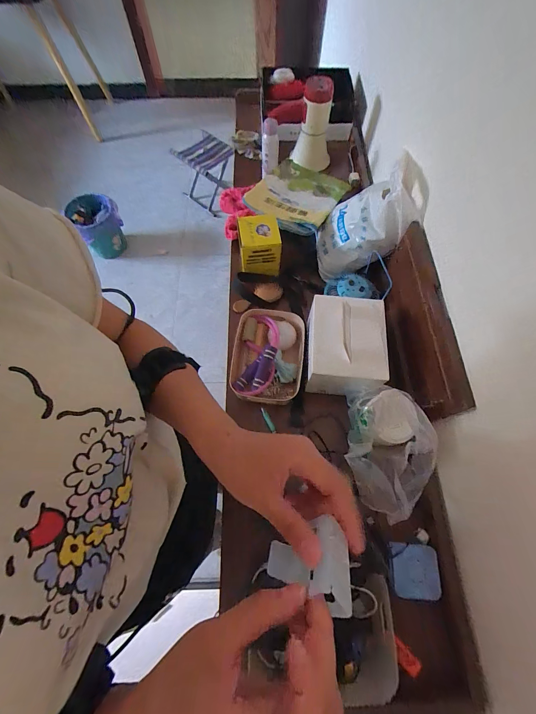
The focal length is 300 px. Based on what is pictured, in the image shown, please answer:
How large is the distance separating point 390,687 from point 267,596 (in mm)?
435

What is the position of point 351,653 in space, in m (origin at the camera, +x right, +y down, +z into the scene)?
(0.132, 0.467, 0.478)

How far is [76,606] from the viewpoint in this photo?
219mm

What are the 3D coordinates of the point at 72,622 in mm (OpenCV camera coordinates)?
(-137, 186, 212)

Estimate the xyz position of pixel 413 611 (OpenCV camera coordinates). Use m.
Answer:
(0.325, 0.569, 0.678)

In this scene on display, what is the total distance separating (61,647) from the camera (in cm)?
20.3

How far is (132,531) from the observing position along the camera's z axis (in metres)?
0.285

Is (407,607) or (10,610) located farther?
(407,607)

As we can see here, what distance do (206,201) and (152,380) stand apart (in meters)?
2.145

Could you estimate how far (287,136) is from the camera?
3.443ft

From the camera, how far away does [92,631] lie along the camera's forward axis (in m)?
0.230

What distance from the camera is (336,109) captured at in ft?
4.216

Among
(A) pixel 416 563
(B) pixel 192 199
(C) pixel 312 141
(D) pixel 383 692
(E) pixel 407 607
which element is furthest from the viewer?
(B) pixel 192 199

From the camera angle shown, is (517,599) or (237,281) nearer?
(517,599)

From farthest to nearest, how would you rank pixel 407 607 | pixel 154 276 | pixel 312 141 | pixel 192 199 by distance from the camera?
pixel 192 199 > pixel 154 276 > pixel 312 141 > pixel 407 607

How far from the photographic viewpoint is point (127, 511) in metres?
0.271

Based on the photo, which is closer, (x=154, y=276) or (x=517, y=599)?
(x=517, y=599)

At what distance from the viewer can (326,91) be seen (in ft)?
2.622

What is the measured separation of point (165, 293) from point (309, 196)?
4.082 feet

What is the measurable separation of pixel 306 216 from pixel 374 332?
358 millimetres

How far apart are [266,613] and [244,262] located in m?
0.683

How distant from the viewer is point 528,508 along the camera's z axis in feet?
1.635

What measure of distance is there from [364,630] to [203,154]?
2.392 metres
